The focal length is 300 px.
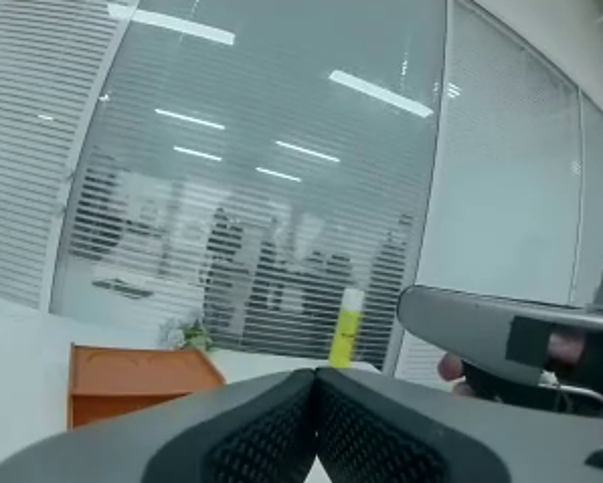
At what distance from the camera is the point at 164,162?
76.7 centimetres

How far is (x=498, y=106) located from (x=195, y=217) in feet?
4.262

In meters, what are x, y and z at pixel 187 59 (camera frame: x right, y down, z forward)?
(-0.330, -0.520, 0.763)

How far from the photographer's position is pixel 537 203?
1210 millimetres

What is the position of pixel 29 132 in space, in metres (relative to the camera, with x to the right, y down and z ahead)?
(-0.741, -0.288, 0.639)

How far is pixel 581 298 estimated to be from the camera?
54.35 inches

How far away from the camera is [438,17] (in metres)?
1.013

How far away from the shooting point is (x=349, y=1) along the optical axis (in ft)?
2.947

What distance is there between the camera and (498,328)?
11.3 centimetres

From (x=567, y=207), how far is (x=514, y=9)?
3.615ft

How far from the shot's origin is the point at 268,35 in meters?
0.826

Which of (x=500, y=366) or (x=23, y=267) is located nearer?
(x=500, y=366)

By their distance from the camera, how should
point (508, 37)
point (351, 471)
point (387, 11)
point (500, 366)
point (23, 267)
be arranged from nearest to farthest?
point (351, 471) → point (500, 366) → point (23, 267) → point (387, 11) → point (508, 37)

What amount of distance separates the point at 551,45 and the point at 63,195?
2369mm

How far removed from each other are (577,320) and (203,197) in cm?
81.6

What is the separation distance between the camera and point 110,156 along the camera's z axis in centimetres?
72.2

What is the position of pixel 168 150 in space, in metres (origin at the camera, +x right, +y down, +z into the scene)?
(-0.360, -0.245, 0.768)

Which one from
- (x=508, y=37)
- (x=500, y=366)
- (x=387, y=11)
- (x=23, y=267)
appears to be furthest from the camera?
(x=508, y=37)

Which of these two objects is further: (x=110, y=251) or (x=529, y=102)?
(x=529, y=102)

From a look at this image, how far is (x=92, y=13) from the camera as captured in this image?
66.1 centimetres

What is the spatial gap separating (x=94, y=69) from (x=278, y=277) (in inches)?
31.33

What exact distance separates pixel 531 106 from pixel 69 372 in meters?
1.871

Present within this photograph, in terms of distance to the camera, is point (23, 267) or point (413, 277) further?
point (413, 277)
